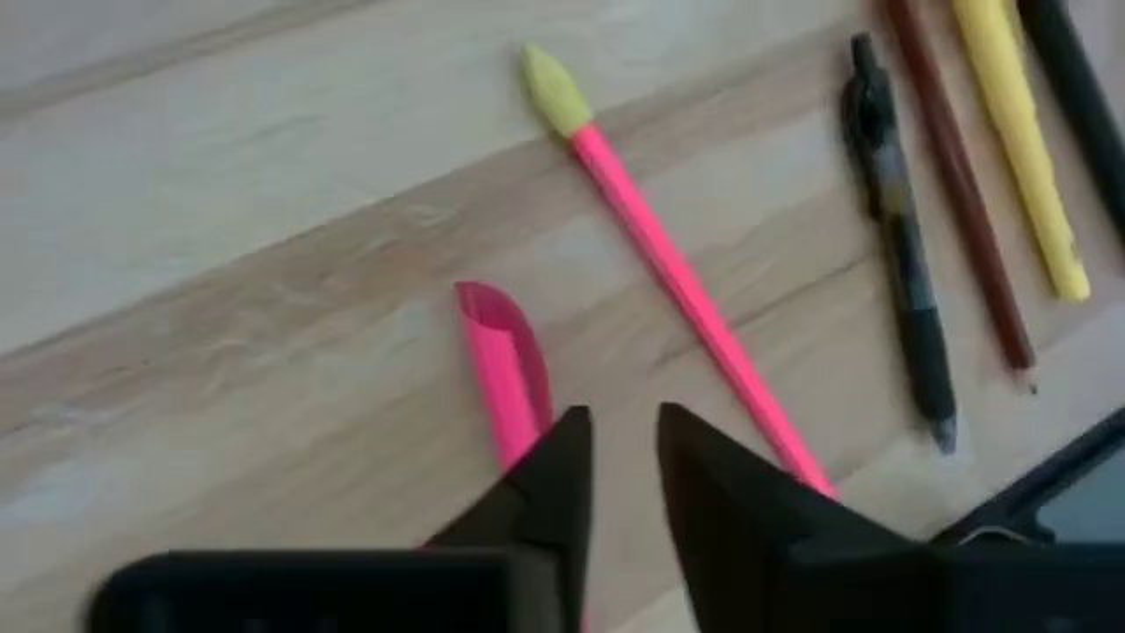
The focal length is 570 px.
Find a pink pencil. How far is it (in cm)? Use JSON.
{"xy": [556, 95], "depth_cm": 14.6}
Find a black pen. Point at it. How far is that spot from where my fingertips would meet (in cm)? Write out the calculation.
Where the fingertips would meet: pixel (619, 422), depth ≈ 11.0 cm
Black pen: pixel (869, 102), depth ≈ 17.3 cm
Forward = object depth − fingertip depth = 17.3 − 11.0 = 6.3 cm
Right of the fingertips ≈ 8.2 cm
Down from the fingertips ≈ -8.6 cm
Distance = √(forward² + right² + down²) = √(6.3² + 8.2² + (-8.6)²) = 13.4 cm
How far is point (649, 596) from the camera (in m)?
0.18
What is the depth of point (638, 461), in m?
0.17
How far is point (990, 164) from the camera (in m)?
0.20
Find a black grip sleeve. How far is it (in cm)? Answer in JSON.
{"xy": [920, 324], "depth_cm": 18.8}
